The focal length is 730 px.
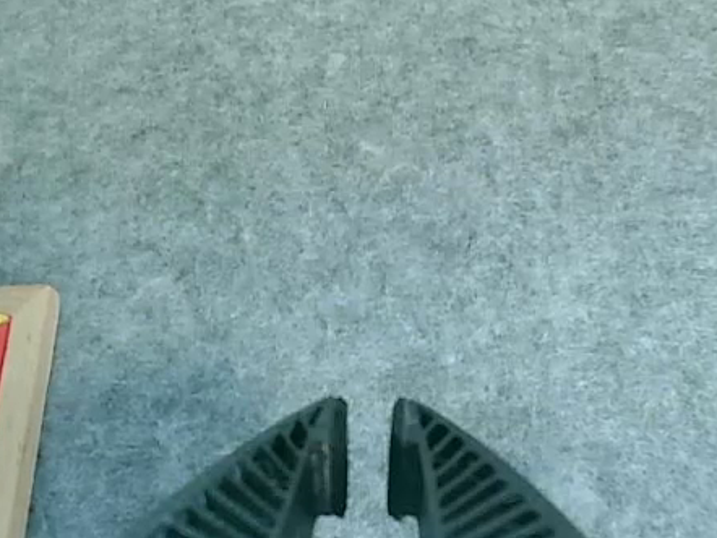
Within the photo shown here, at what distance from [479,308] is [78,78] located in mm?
159

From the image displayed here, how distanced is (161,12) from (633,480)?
223 mm

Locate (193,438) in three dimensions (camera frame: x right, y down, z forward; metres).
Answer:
(-0.045, 0.046, 0.201)

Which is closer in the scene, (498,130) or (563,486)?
(563,486)

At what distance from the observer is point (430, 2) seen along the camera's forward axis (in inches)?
10.68

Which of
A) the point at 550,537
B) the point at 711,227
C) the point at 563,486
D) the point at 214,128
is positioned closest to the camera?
the point at 550,537

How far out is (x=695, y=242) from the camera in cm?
22.3

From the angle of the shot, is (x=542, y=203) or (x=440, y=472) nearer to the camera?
(x=440, y=472)

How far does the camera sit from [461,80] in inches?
10.02

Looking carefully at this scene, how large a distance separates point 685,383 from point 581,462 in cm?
3.9

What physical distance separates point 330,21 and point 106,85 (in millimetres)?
81

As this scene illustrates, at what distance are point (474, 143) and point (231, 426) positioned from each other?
12.0 cm

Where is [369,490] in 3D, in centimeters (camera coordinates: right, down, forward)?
(0.3, 5.9, 19.4)

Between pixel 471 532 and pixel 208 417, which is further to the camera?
pixel 208 417

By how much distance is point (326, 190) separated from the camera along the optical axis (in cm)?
23.5

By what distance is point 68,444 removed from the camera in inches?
7.95

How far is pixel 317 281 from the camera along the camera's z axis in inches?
8.70

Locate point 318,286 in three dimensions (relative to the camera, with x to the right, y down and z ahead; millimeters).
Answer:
(-12, 5, 220)

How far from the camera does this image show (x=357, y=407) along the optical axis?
204 millimetres

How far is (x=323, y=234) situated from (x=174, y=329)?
0.053 m

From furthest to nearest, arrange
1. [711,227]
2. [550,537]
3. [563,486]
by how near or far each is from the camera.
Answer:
1. [711,227]
2. [563,486]
3. [550,537]

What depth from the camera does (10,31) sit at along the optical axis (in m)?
0.269

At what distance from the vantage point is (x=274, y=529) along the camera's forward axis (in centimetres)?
9.3
